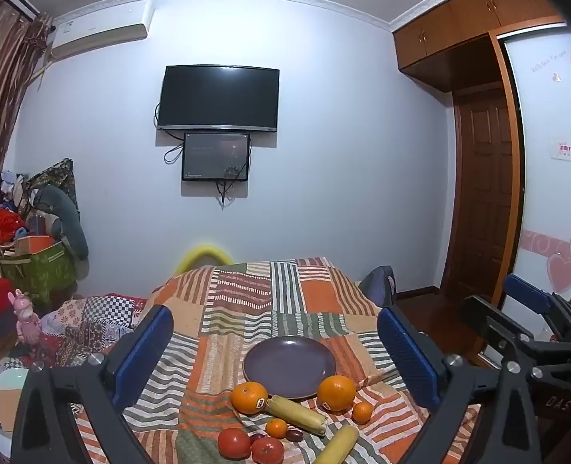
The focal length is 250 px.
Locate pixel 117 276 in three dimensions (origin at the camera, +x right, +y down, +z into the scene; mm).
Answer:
(-1144, 301, 1373)

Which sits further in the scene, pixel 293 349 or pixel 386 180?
pixel 386 180

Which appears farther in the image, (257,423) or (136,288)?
(136,288)

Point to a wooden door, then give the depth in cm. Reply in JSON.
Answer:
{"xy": [483, 187], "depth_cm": 160.0}

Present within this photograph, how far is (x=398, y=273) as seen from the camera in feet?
6.542

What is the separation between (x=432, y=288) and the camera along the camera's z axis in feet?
7.109

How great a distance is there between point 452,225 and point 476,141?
33.00 inches

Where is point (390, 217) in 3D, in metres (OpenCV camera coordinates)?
(0.846, -0.117, 1.856)

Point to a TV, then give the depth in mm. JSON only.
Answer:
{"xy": [219, 99], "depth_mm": 1295}

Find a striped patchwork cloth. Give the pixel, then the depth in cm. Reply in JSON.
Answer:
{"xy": [235, 299], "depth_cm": 69.7}

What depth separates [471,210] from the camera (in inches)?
68.85

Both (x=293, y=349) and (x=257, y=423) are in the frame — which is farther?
(x=293, y=349)

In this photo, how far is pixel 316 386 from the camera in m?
0.403

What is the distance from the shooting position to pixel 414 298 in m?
2.081

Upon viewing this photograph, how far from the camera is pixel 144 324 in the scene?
91mm

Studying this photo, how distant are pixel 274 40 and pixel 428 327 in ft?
7.959

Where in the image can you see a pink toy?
(27, 323)

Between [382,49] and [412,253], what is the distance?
183.5cm

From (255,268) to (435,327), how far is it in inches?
62.69

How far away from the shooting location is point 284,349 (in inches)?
20.54

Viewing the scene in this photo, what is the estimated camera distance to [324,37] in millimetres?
1432

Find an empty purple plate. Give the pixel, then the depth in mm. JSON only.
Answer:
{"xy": [289, 365], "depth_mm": 475}
